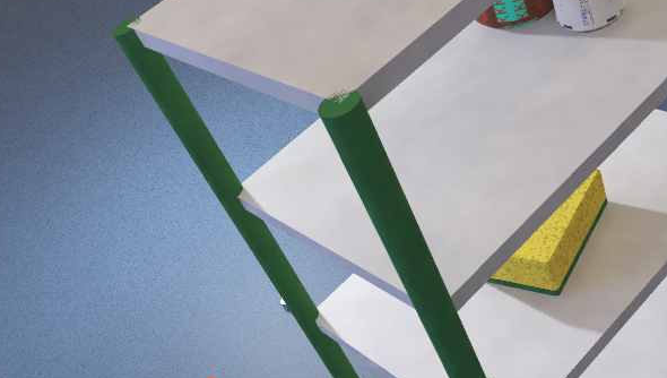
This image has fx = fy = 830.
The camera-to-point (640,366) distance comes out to 0.761 m.
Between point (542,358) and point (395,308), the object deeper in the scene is point (395,308).
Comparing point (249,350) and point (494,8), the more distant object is point (249,350).
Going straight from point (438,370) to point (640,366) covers 0.233 m.
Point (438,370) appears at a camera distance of 0.652 m.
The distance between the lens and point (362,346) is 0.702 m.
